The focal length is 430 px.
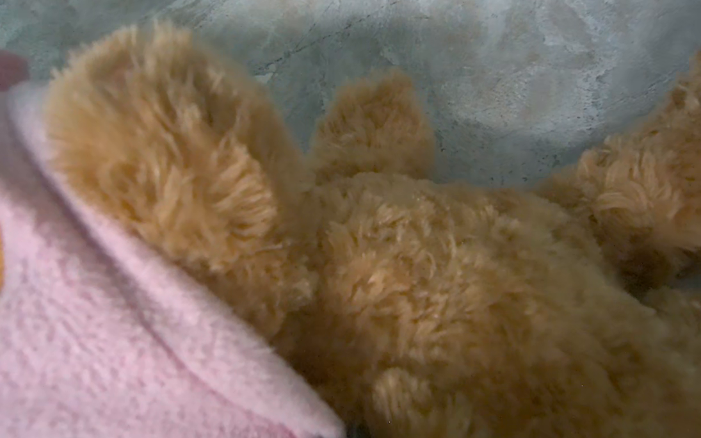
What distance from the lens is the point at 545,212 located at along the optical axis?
13.9 centimetres

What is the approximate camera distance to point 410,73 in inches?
9.08

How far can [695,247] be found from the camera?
0.145m

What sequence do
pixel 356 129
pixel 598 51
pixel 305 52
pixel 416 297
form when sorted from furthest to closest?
pixel 305 52 > pixel 598 51 > pixel 356 129 > pixel 416 297

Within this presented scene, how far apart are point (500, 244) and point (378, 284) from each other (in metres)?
0.036

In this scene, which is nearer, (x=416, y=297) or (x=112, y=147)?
(x=112, y=147)

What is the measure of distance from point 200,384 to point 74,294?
2.8 centimetres

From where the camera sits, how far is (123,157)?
0.261 feet

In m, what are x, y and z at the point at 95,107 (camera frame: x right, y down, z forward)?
(-0.047, -0.019, 0.078)

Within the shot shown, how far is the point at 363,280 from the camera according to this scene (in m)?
0.110

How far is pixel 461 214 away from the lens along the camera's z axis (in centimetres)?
12.3

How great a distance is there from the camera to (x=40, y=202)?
8.0 centimetres

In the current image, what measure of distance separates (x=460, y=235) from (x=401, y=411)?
46 millimetres

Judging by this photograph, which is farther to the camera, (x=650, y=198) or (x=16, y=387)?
(x=650, y=198)

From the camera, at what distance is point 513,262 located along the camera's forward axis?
0.117 metres

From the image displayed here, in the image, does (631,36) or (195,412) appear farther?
(631,36)

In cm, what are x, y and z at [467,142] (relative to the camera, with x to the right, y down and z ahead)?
(5.7, -3.5, 21.1)

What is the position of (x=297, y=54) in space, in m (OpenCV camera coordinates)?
(-0.032, -0.094, 0.259)

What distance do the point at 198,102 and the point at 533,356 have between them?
0.317ft

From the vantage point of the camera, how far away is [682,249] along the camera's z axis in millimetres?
147

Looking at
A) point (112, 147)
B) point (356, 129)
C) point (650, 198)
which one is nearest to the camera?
point (112, 147)

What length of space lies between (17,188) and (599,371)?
13.7 cm

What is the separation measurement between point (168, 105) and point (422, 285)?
2.78 inches
